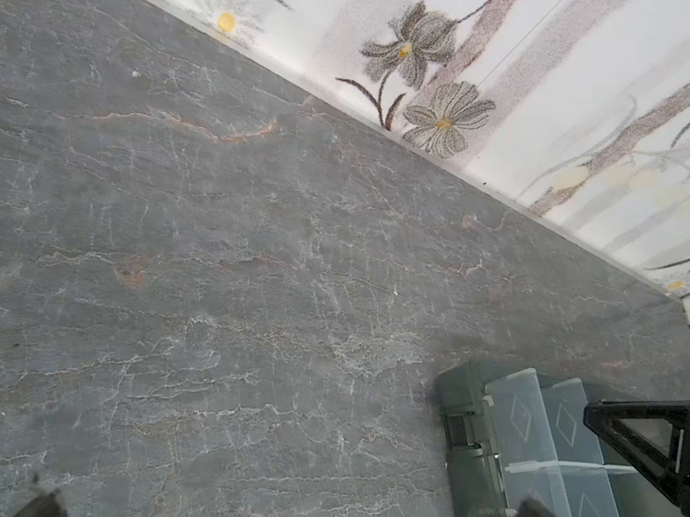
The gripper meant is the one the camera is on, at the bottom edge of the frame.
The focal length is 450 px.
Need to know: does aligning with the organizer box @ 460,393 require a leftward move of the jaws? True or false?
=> false
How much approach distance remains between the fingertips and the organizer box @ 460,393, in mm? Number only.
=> 221
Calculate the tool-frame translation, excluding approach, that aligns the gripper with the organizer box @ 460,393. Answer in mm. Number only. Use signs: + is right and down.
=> (146, 168)
